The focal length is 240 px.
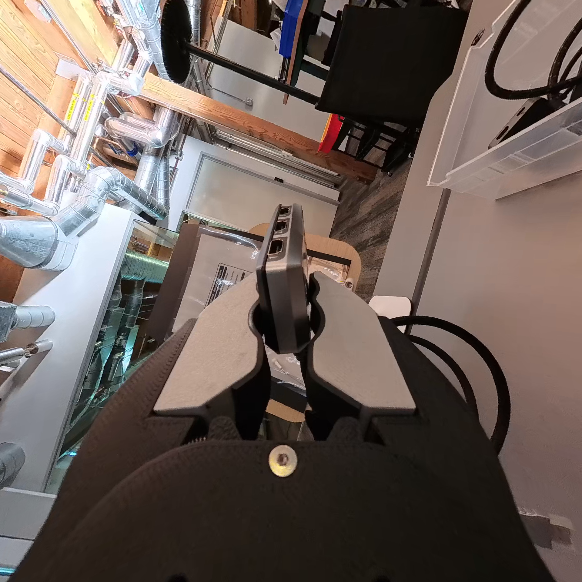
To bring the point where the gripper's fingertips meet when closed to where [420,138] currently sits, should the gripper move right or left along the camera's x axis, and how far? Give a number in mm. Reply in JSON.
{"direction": "right", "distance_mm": 335}

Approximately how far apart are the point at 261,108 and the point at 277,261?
224.59 inches

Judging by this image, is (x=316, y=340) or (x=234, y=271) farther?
(x=234, y=271)

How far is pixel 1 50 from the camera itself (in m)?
1.950

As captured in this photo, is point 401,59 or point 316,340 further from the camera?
point 401,59

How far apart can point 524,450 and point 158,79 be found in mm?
3646

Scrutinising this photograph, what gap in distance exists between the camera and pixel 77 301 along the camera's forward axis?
2.438 metres

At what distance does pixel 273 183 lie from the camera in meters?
4.128

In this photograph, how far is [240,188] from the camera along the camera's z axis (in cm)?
403.2

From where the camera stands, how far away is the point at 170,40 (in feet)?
4.777

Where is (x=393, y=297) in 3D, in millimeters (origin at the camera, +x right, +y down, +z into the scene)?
(220, 13, 526)

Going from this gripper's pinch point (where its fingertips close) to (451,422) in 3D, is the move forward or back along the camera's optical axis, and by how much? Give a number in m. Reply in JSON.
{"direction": "back", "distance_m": 0.084}

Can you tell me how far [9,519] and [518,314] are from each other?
4020mm

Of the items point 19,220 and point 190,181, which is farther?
point 190,181

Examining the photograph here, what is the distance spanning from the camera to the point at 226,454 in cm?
5.1

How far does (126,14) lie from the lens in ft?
6.469

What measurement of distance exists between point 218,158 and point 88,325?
9.765ft

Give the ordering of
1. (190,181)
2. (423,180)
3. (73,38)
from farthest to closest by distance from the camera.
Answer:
(190,181), (73,38), (423,180)

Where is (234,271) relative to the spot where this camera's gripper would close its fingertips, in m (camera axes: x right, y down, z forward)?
(-0.110, -0.030, 0.334)

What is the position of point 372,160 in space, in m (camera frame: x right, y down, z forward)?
(1.056, -1.691, 3.157)

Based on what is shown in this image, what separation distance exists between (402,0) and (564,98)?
10.820 ft

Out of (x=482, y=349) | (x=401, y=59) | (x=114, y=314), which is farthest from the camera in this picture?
(x=114, y=314)

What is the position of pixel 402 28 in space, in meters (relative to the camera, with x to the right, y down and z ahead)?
(0.374, -0.880, 0.819)

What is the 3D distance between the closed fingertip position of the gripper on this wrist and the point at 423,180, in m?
0.567

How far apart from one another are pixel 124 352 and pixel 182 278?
436.4 centimetres

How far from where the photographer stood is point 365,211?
9.603 ft

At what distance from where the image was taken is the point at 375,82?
795 millimetres
